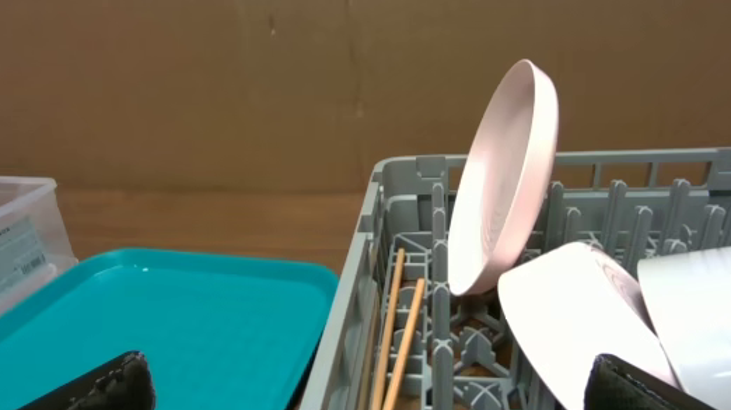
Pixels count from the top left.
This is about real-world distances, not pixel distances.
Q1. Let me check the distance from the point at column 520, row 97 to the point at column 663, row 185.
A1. 198 millimeters

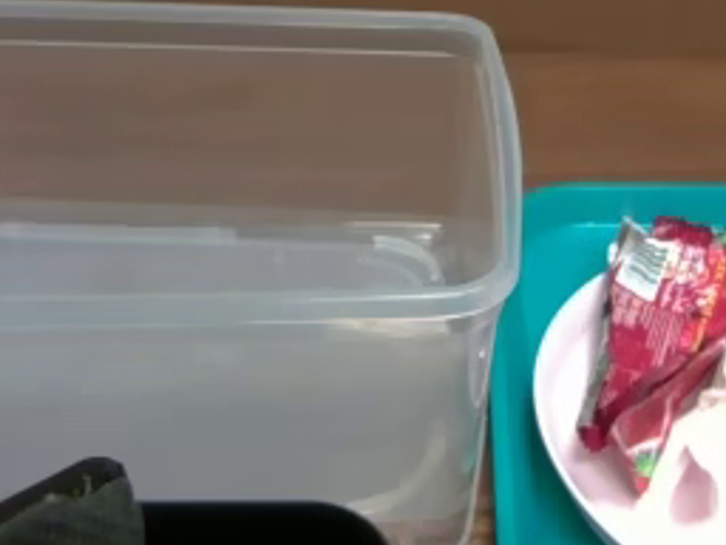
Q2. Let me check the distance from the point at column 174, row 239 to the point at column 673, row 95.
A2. 306 millimeters

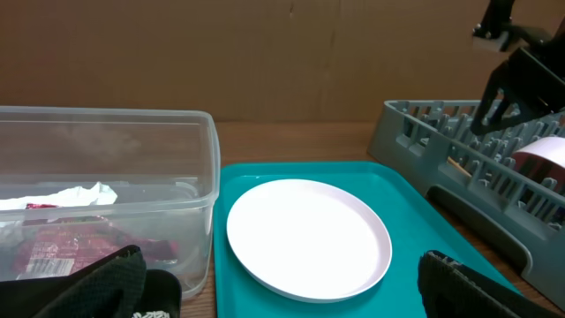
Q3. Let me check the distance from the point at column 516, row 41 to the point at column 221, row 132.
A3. 459 millimeters

